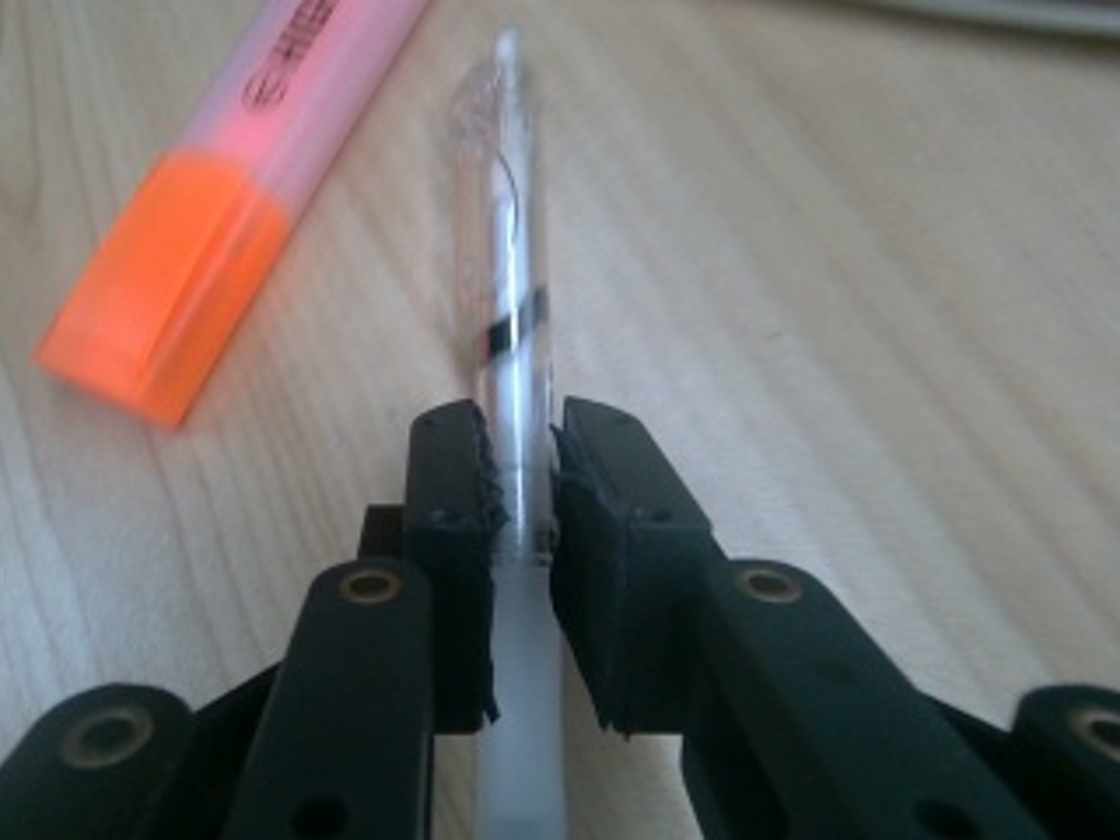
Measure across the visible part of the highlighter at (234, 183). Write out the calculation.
True size ≈ 2.1 cm
Edges: (174, 148), (295, 219)
Apparent size = √((295 − 174)² + (219 − 148)²) = 140 px
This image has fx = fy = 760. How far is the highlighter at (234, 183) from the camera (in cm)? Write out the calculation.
Distance from the camera = focal length × true size ÷ apparent size = 760 × 2.1 ÷ 140 = 11.4 cm
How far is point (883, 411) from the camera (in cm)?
11.6
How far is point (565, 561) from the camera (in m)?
0.085
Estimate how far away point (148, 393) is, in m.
0.112
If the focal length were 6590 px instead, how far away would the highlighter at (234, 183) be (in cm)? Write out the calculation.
Distance from the camera = focal length × true size ÷ apparent size = 6590 × 2.1 ÷ 140 = 98.8 cm
